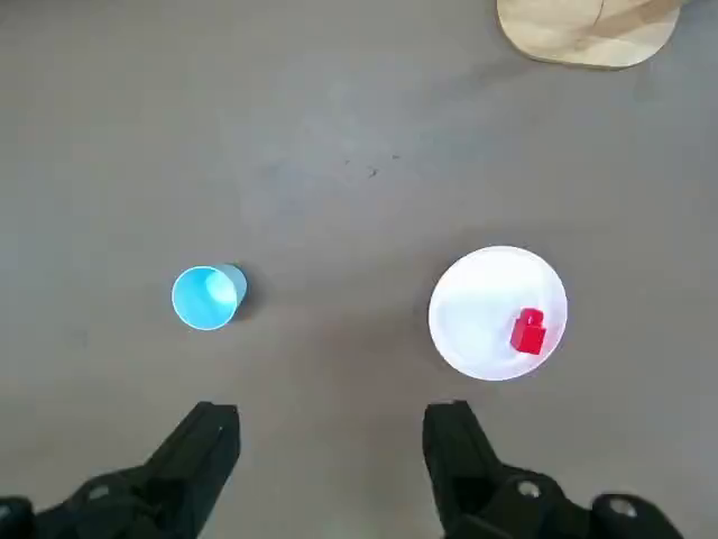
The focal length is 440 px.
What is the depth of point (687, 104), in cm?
54.6
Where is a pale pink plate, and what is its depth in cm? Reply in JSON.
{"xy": [471, 314], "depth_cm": 58.4}
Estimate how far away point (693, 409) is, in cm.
62.0
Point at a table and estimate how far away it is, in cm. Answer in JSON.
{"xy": [338, 202], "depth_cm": 56.4}
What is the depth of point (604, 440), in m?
0.628
